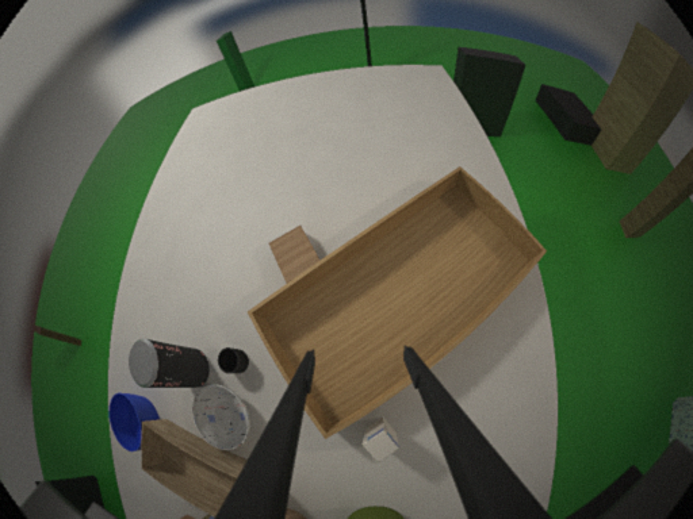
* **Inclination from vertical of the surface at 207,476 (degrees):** 90 deg
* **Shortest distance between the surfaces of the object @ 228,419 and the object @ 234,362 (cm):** 2.1 cm
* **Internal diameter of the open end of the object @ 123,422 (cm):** 10.6 cm
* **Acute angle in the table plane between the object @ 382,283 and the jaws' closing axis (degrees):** 33 deg
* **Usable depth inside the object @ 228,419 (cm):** 2.4 cm
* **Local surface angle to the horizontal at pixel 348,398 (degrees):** 0 deg
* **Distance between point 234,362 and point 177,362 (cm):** 9.1 cm
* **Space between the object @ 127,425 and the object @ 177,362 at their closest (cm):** 10.2 cm
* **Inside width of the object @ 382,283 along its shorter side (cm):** 18.0 cm
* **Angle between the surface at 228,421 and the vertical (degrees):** 89 deg
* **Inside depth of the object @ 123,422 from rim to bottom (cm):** 4.8 cm
